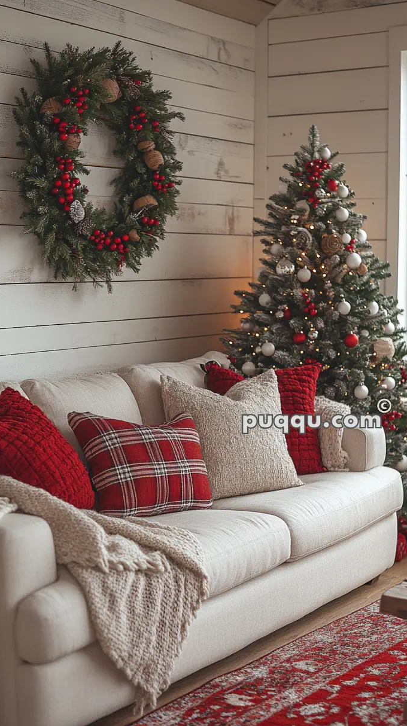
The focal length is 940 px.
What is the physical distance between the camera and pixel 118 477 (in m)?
2.99

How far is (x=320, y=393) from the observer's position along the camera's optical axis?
4177mm

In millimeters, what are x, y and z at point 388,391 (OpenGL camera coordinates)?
(821, -127, -4171)

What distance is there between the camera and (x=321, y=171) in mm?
4253

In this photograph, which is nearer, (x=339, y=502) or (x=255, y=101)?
(x=339, y=502)

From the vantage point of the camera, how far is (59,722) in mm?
2315

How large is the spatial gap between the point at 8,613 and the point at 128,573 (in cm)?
34

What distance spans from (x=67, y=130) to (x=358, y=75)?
1.80 metres

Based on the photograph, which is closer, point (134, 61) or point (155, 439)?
point (155, 439)

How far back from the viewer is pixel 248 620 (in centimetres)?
295

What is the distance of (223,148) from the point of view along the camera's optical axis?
4771 mm

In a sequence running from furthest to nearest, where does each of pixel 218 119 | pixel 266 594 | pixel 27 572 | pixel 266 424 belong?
pixel 218 119 > pixel 266 424 > pixel 266 594 > pixel 27 572

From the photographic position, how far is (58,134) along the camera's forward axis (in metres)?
3.55

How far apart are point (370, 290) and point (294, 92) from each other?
1.28 meters

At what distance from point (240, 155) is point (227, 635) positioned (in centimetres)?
283

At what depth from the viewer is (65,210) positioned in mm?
3615

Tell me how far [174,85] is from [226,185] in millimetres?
630

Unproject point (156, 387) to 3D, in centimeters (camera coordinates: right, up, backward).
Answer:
(-18, -10, -361)

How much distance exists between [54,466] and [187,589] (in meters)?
0.53

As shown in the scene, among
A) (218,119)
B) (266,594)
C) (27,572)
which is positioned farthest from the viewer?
(218,119)

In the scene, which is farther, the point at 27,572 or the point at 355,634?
the point at 355,634

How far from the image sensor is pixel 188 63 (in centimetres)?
448

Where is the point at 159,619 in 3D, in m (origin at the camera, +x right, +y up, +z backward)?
(-0.12, -0.69, -2.51)
